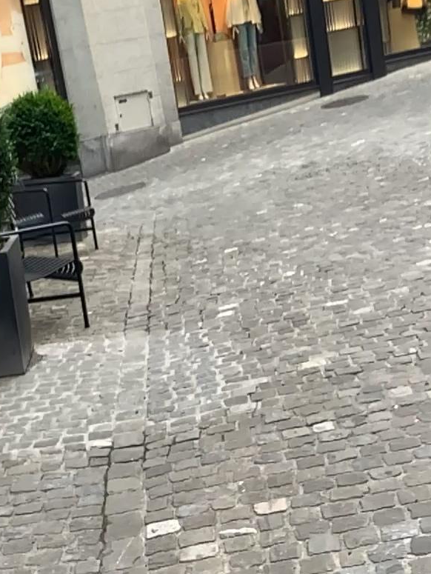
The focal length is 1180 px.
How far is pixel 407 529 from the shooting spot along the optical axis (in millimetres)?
3091

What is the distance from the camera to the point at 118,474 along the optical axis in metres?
3.92

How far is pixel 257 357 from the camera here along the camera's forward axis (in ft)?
16.1

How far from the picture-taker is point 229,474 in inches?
147
